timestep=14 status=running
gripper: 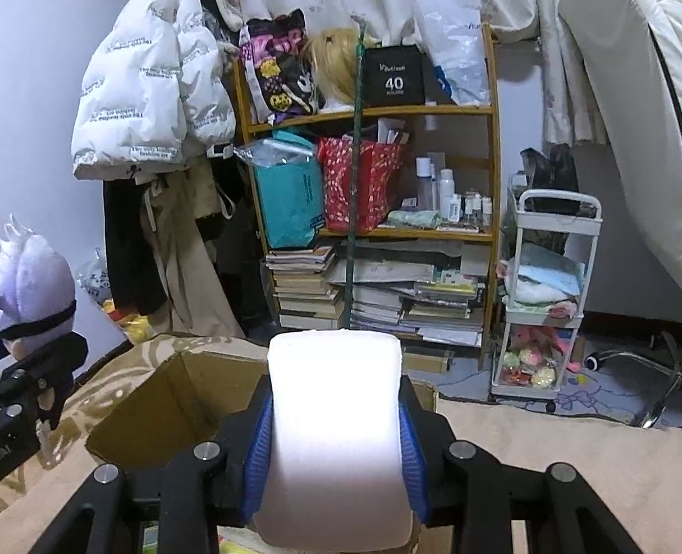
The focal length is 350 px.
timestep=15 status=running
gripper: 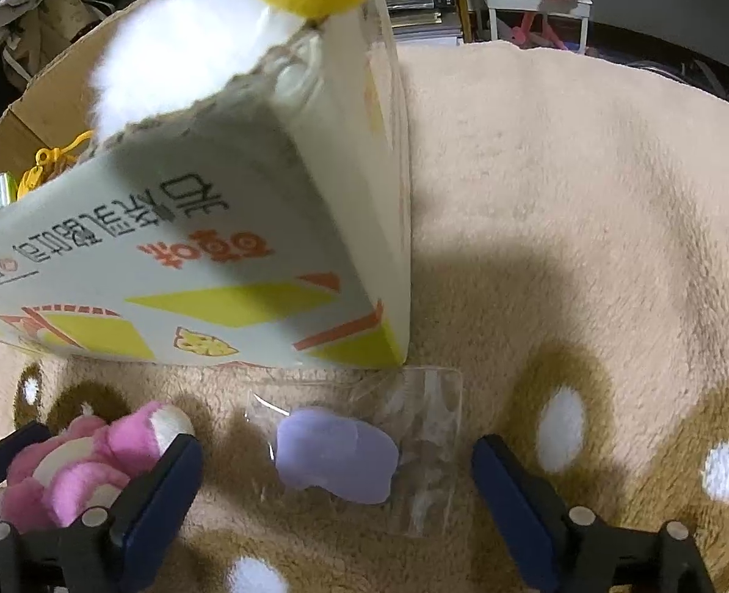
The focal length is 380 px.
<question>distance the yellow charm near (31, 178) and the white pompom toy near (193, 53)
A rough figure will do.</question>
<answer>7 inches</answer>
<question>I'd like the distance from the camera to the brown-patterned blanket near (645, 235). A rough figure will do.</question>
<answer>5 inches</answer>
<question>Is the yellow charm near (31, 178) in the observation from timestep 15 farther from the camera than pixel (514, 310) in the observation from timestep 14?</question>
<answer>No</answer>
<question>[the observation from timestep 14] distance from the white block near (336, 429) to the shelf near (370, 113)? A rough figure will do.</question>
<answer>33 inches</answer>
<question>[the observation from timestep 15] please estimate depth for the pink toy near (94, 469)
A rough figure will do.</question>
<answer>4 inches</answer>
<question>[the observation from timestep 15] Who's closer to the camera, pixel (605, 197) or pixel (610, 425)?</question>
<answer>Pixel (610, 425)</answer>
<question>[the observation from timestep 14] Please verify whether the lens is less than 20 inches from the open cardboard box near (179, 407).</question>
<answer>Yes</answer>
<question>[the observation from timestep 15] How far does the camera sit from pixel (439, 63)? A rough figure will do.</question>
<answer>8 inches</answer>
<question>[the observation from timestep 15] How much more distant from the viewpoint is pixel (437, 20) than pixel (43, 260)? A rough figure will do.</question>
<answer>24 inches</answer>
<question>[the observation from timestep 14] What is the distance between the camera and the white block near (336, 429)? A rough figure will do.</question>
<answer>4 inches</answer>
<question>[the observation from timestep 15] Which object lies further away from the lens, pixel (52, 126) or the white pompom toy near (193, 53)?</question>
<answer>Pixel (52, 126)</answer>
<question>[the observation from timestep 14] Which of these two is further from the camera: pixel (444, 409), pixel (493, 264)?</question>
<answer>Pixel (493, 264)</answer>
